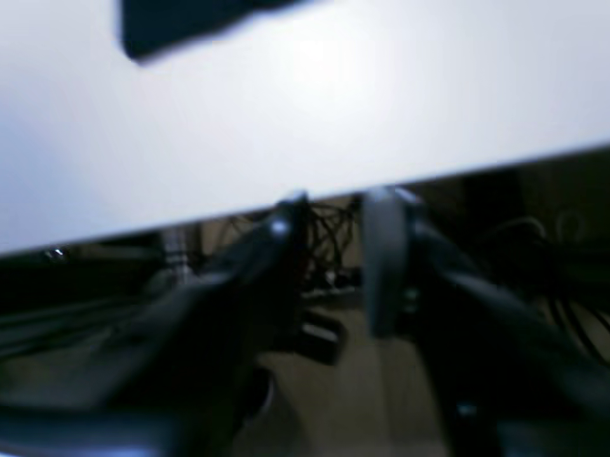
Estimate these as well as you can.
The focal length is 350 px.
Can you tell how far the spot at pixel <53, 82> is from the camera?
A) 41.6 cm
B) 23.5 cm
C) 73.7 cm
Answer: B)
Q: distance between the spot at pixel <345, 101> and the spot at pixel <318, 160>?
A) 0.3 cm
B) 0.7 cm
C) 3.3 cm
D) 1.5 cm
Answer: C)
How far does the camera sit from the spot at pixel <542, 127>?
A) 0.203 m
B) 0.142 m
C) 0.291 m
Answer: B)
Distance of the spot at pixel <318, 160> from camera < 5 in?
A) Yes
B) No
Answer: B)
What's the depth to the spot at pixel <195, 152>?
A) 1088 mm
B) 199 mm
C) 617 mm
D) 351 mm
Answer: B)
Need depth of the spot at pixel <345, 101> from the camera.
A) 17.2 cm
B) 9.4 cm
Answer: A)
